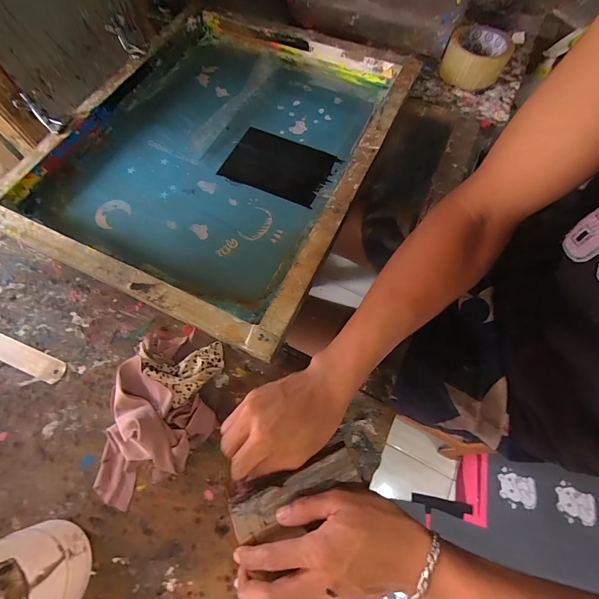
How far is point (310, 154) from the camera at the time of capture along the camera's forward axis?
479 millimetres

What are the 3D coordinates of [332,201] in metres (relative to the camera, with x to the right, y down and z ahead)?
(0.041, -0.128, 0.397)

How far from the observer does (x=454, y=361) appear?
416mm

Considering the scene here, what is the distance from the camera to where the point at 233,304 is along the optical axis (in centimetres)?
38.1

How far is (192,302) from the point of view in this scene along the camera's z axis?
13.37 inches

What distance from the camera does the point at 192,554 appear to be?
287 mm

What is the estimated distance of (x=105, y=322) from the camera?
370 mm

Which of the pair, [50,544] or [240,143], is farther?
[240,143]

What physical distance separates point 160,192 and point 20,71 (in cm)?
32.4

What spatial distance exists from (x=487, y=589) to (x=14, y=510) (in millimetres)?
421

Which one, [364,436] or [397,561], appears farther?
[364,436]

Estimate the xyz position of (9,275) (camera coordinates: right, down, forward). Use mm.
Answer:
(-385, -32, 386)

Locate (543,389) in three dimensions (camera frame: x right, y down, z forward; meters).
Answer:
(0.274, 0.101, 0.355)

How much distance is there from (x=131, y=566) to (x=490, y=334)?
0.47 m

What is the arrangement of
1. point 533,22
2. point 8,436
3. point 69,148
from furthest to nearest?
point 533,22 → point 69,148 → point 8,436

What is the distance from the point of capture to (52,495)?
11.75 inches

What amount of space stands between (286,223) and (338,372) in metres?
0.23

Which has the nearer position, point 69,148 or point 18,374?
point 18,374

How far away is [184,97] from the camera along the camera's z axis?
0.52 metres

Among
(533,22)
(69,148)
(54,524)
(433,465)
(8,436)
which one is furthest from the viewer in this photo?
(433,465)

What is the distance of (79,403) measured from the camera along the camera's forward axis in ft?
1.09

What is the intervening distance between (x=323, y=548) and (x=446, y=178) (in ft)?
1.61

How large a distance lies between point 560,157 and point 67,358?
50.0 cm
